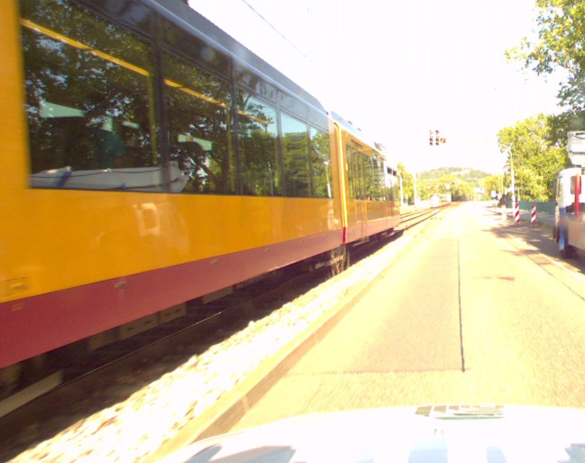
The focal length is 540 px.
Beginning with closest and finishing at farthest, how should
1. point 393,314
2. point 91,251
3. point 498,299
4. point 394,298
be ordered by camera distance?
point 91,251, point 393,314, point 498,299, point 394,298

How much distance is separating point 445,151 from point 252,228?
99.4ft

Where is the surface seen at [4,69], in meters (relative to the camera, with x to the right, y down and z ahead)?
(-1.60, -0.97, 3.82)

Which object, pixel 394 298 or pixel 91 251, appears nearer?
pixel 91 251

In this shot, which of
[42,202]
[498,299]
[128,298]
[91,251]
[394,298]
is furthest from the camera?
[394,298]

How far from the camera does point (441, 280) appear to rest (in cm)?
1027

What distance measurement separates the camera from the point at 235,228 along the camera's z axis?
270 inches

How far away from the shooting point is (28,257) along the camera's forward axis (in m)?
3.94

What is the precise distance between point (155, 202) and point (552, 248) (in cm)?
1384

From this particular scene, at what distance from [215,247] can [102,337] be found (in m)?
1.60

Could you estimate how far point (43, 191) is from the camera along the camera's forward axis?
4.08 metres

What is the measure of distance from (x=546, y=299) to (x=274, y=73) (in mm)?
5641

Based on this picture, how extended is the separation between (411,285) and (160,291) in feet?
18.3

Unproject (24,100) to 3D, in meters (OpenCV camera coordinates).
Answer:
(-1.56, -0.82, 3.97)

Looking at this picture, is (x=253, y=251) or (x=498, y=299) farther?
(x=498, y=299)

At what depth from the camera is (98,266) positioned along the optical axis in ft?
14.9

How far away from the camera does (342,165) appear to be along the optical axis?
12.8 meters

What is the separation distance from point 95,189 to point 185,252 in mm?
1355

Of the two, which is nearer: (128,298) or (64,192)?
(64,192)

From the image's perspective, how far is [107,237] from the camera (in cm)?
467

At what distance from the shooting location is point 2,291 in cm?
374

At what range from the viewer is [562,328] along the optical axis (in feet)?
19.4

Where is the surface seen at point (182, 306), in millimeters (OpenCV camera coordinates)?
(-999, 743, 6178)
